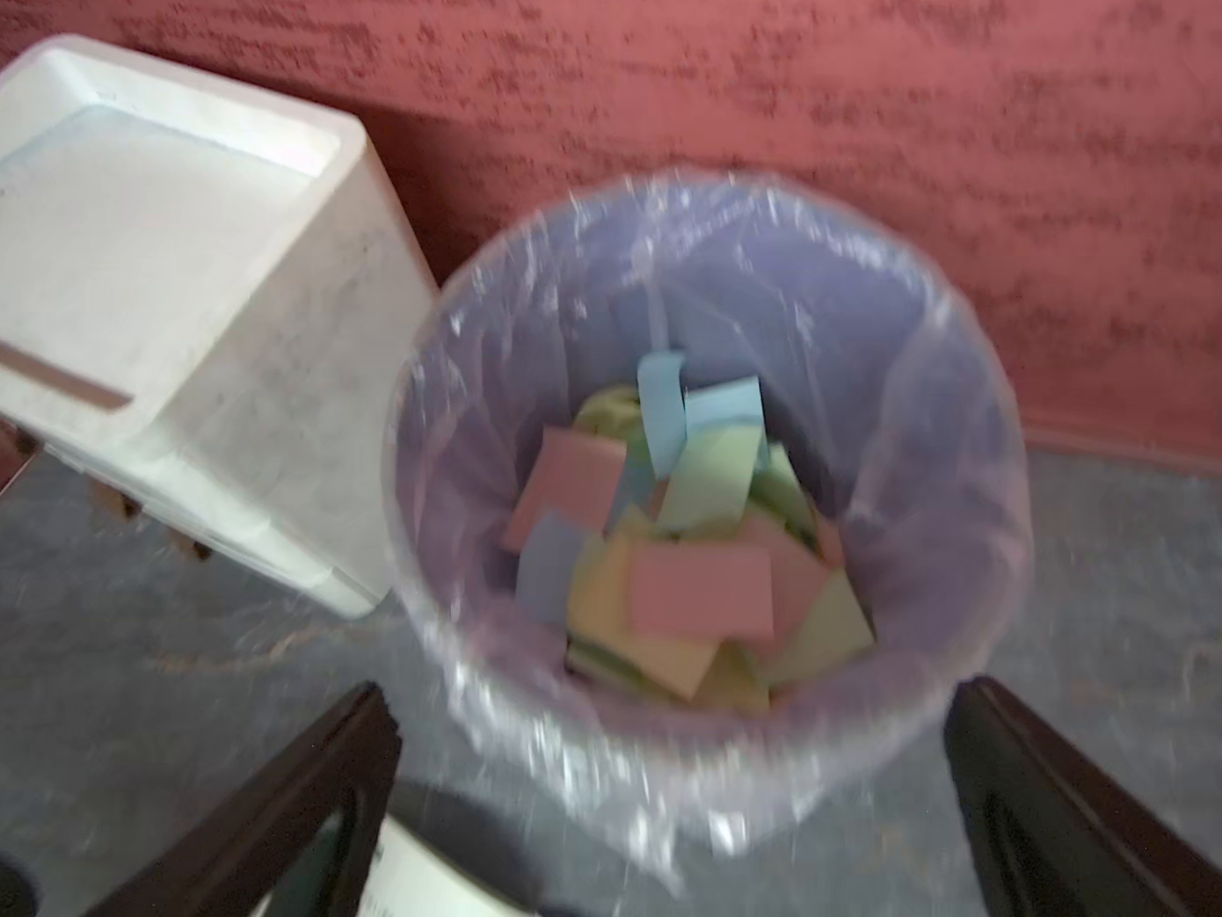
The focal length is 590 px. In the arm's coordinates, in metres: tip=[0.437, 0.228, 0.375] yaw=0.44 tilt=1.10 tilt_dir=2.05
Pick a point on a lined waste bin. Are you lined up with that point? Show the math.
Lined waste bin: pixel (963, 372)
Spot straight below the gripper: (687, 774)
Error right in the image ≈ 0.116 m
Error up in the image ≈ 0.137 m
Image right, in the arm's axes = (cos(yaw), sin(yaw)) = (cos(0.44), sin(0.44)) = (0.905, 0.426)
Image up, in the arm's axes = (-sin(yaw), cos(yaw)) = (-0.426, 0.905)
Move = error right × image right + error up × image up = 0.116 × (0.905, 0.426) + 0.137 × (-0.426, 0.905) = (0.047, 0.173) m
Goal = tip + move = (0.437, 0.228) + (0.047, 0.173) = (0.484, 0.401) m
Length of the move = √(0.047² + 0.173²) = 0.179 m
Lined up (within 0.02 m)? 0.179 ≥ 0.02, so no
